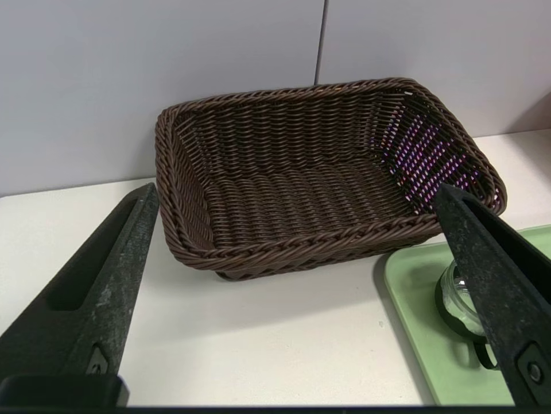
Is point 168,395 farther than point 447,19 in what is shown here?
No

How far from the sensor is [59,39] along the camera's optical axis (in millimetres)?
314

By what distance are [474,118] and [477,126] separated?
1.9 cm

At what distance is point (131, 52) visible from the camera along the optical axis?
0.336 metres

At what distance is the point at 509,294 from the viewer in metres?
0.084

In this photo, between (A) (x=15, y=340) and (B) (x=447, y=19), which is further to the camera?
(B) (x=447, y=19)

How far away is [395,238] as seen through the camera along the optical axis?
297mm

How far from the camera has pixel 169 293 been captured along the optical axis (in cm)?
36.0

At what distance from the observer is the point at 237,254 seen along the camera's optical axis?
0.278m

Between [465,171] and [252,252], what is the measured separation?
22.7cm

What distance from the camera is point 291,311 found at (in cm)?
35.4

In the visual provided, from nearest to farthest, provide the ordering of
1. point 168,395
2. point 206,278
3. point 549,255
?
point 168,395
point 206,278
point 549,255

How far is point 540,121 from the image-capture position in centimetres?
53.1

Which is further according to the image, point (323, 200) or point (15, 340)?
point (323, 200)

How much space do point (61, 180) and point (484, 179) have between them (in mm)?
454

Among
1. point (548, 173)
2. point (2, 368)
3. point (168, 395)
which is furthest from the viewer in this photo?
point (548, 173)

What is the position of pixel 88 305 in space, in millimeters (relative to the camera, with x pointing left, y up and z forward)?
(37, -19, 72)

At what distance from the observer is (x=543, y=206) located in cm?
45.1

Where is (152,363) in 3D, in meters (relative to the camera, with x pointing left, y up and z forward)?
(0.108, -0.137, 0.319)

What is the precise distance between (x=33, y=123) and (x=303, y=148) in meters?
0.293

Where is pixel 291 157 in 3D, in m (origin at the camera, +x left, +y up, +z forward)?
(-0.019, 0.060, 0.449)

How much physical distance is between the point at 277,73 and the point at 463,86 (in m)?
0.237

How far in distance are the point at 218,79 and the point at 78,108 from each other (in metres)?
0.144
